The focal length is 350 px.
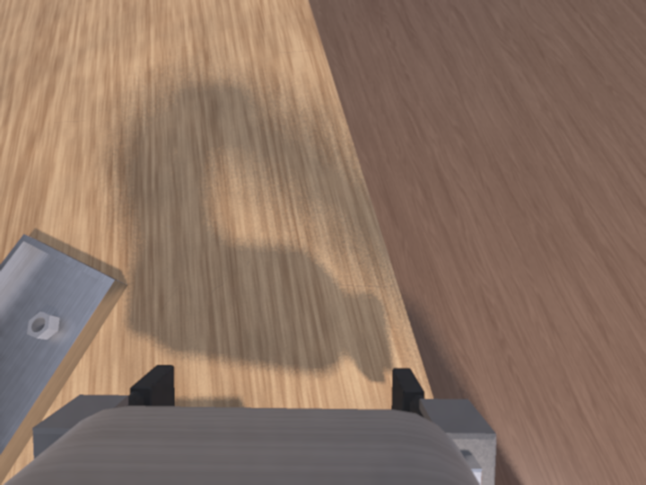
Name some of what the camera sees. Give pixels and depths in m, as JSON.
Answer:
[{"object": "tray", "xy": [31, 356], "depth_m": 0.194}, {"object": "nut", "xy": [39, 324], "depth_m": 0.198}]

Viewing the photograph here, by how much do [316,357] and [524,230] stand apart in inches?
33.56

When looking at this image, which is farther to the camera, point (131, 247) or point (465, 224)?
point (465, 224)

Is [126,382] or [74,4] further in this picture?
[74,4]

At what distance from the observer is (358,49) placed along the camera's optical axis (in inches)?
46.76

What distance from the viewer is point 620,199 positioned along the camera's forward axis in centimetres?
84.8

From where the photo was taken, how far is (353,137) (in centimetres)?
105.1

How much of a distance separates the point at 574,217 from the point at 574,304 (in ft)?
0.706

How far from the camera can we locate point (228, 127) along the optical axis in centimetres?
23.9

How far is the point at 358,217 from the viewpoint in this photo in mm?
196

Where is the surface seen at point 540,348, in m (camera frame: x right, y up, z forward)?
(0.469, -0.227, 0.756)

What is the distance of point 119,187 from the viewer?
0.235 metres

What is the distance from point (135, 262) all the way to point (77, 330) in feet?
0.149

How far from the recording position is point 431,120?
3.373 ft

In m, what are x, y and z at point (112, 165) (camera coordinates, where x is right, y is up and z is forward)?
(-0.146, 0.053, 0.243)

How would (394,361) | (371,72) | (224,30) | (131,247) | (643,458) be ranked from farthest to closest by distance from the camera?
(371,72) > (643,458) > (224,30) > (131,247) > (394,361)

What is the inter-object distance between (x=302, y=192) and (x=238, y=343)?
0.092 metres

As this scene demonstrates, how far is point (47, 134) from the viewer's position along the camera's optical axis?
0.877 ft
